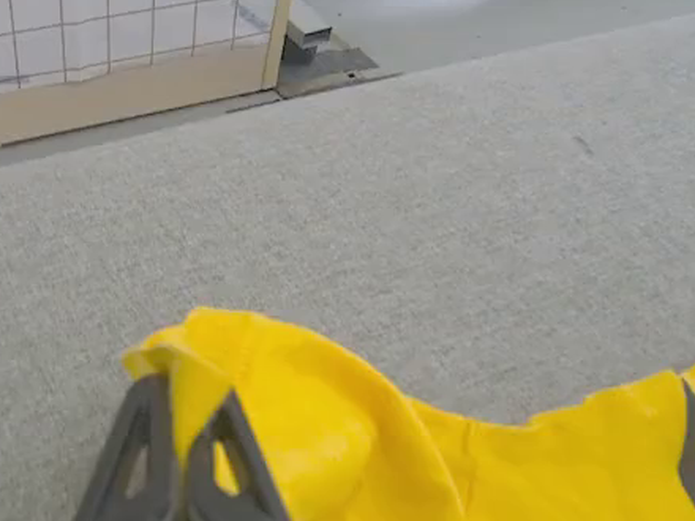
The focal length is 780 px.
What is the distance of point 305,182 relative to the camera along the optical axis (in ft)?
0.962

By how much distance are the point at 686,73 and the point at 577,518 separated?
0.879 ft

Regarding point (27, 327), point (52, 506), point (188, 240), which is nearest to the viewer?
point (52, 506)

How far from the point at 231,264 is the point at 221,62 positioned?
698mm

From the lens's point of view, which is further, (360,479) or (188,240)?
(188,240)

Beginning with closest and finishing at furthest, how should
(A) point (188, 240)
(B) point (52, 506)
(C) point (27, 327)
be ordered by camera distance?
(B) point (52, 506) < (C) point (27, 327) < (A) point (188, 240)

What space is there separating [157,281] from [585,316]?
13.5cm

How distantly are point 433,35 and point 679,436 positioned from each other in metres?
1.002

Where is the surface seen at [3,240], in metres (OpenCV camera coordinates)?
(-0.113, -0.008, 0.242)

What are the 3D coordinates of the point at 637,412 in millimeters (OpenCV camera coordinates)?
(78, 43, 235)

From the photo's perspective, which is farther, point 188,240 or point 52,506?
point 188,240

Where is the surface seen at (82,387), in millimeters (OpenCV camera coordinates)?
(-72, 35, 203)

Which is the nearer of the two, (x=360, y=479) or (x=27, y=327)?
(x=360, y=479)

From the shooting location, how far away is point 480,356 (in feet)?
0.798

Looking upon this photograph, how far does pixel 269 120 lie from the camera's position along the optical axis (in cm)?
32.7

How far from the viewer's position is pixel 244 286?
24.5 centimetres

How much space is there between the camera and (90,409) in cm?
19.8

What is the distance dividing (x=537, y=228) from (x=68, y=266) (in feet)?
0.535

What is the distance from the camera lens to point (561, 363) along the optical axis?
0.247m

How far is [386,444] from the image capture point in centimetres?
19.0

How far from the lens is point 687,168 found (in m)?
0.342

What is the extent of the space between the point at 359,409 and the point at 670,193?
7.38 inches

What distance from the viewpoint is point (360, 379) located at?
0.619 feet
